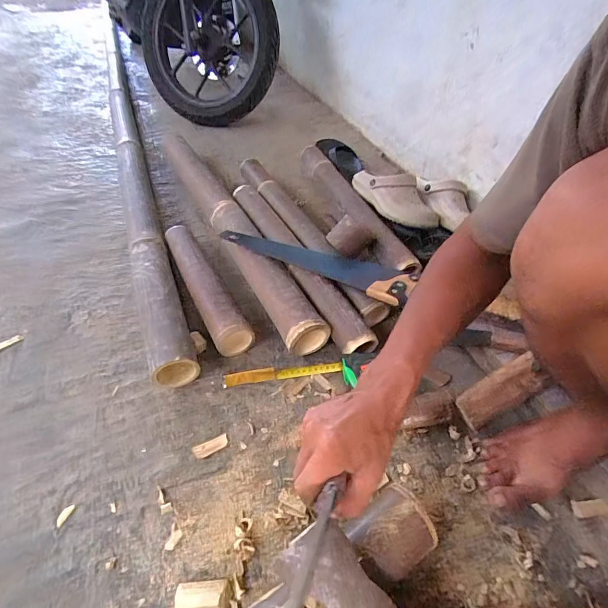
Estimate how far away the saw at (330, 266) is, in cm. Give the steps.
Edges: (220, 237), (413, 288)
Actual size ≈ 39.8 cm
Size in the image = √((413 − 220)² + (288 − 237)²) = 200 px
Focal length ≈ 370 px
Distance from the camera = focal length × actual size / size in the image = 370 × 39.8 / 200 = 73.6 cm
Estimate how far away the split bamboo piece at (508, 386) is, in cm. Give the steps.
Edges: (461, 416), (540, 366)
Actual size ≈ 13.8 cm
Size in the image = √((540 − 461)² + (416 − 366)²) = 93 px
Distance from the camera = focal length × actual size / size in the image = 370 × 13.8 / 93 = 54.9 cm
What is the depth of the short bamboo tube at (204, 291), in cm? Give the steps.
Edges: (177, 225), (241, 353)
Actual size ≈ 28.7 cm
Size in the image = √((241 − 177)² + (353 − 225)²) = 143 px
Distance from the camera = focal length × actual size / size in the image = 370 × 28.7 / 143 = 74.3 cm
